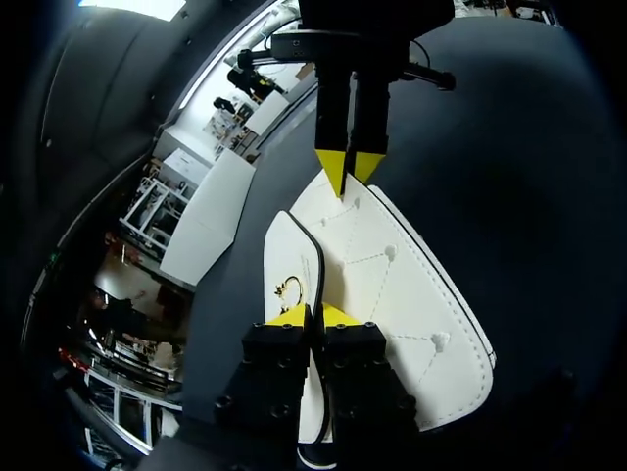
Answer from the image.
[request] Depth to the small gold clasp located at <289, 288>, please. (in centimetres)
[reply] 14.9 centimetres
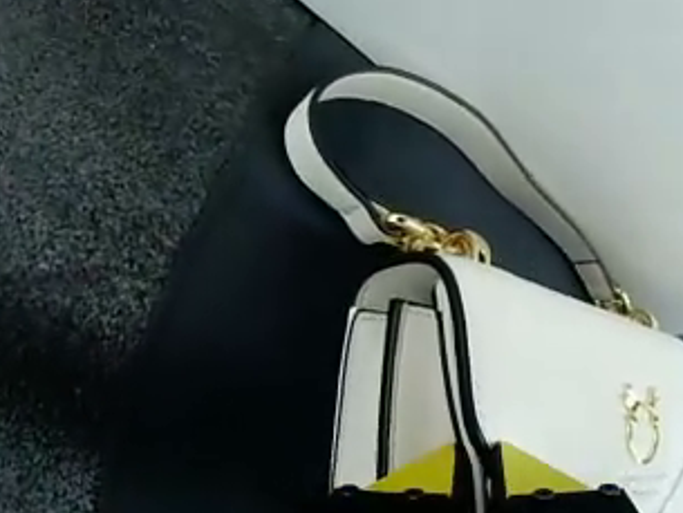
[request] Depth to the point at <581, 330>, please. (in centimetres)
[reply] 14.2 centimetres
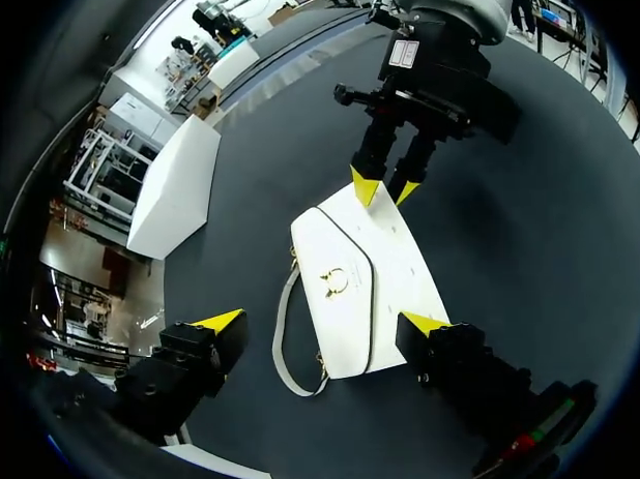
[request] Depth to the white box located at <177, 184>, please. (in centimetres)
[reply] 44.8 centimetres
